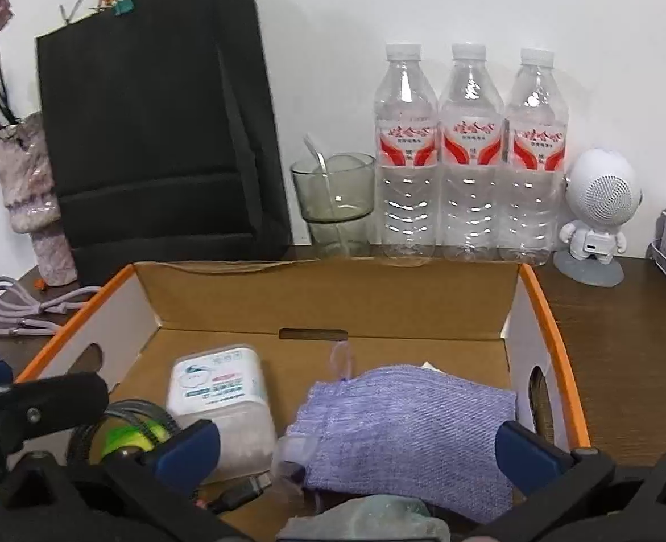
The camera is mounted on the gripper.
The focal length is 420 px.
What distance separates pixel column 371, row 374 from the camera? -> Pixel column 371, row 374 sits about 25.4 cm away.
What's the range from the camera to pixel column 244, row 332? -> Close to 35.9 cm.
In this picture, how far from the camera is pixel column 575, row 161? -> The depth is 36.6 cm.
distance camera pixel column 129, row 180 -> The depth is 39.7 cm.
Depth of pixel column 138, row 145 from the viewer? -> I'd say 37.9 cm.
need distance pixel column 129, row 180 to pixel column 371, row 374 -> I'd say 31.7 cm.
